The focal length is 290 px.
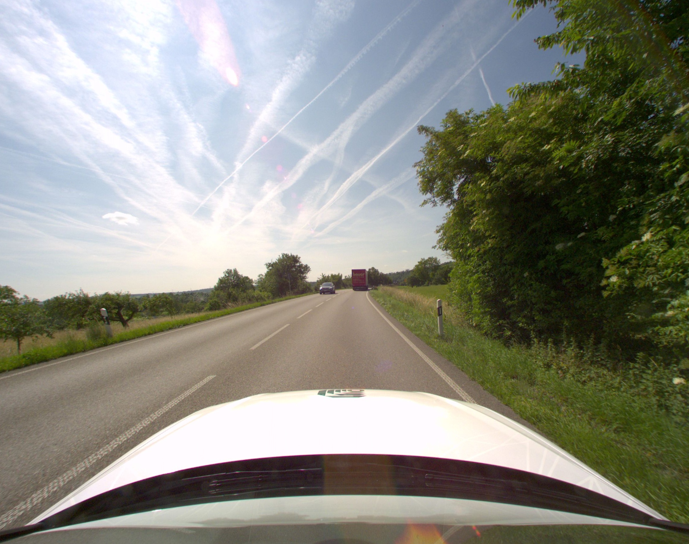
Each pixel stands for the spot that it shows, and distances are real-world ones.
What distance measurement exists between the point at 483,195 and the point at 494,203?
0.31 m

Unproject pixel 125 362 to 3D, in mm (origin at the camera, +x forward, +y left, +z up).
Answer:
(5587, 4439, -1819)

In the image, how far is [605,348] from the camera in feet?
16.4

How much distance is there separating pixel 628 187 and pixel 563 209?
3.00 feet

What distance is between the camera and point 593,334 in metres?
6.05

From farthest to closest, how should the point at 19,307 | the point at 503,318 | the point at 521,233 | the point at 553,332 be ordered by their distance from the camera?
the point at 19,307, the point at 503,318, the point at 521,233, the point at 553,332

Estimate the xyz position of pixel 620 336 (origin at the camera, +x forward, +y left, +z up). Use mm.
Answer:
(5950, -5629, -1308)

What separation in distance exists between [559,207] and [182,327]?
11.9 meters

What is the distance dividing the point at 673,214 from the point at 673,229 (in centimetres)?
25

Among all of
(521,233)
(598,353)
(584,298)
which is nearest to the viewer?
(598,353)

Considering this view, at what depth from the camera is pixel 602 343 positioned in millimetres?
5609

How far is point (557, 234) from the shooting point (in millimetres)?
6424

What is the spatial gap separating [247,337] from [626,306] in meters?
8.26

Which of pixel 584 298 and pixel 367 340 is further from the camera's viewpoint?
pixel 367 340

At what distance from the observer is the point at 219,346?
6.88 meters

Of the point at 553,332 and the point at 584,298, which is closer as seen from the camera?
the point at 584,298

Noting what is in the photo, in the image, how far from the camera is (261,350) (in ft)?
20.9

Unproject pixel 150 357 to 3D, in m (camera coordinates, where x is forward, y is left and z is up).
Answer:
(5.92, 4.17, -1.81)

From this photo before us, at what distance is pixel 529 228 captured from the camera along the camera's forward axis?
6.17m

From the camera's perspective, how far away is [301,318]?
1213cm

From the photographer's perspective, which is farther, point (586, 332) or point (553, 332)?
point (553, 332)

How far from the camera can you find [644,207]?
382 cm

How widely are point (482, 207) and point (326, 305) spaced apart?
44.8 ft
